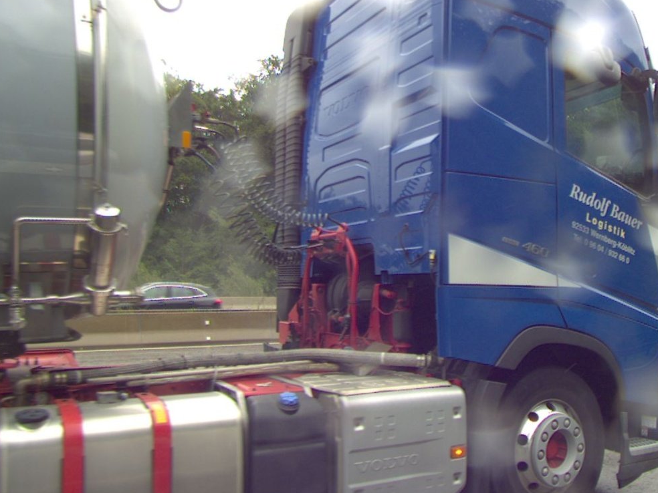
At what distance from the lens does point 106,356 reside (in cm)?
400

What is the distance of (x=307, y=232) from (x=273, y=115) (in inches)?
44.7

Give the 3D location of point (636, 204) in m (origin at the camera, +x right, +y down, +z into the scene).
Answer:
(2.07, -0.27, 4.28)

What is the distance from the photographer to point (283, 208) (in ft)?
15.8

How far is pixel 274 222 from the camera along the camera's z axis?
4896 mm

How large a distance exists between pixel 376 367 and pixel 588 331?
1368mm

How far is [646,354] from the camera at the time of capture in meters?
4.26

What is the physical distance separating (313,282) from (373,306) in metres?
0.59

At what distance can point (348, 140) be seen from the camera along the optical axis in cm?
396

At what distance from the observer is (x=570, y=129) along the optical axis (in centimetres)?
386

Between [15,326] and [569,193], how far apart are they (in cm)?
313

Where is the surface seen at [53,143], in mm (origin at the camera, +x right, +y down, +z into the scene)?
(-1169, -419, 2933)

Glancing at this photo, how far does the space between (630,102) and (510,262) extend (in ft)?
4.66

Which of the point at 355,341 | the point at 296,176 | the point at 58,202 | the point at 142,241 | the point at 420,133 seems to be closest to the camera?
the point at 58,202

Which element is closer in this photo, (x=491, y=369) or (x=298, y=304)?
(x=491, y=369)

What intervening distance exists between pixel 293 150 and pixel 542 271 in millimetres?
1948

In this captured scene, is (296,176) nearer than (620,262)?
No

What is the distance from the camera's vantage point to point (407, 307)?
137 inches

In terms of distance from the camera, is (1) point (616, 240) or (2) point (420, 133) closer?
(2) point (420, 133)

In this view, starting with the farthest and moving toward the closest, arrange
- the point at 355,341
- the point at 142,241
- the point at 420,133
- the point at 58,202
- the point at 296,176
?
1. the point at 296,176
2. the point at 355,341
3. the point at 142,241
4. the point at 420,133
5. the point at 58,202

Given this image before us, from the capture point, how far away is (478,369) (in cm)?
361

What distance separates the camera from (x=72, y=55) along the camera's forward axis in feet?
9.83

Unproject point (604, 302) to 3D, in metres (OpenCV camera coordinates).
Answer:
(1.77, 0.34, 4.11)
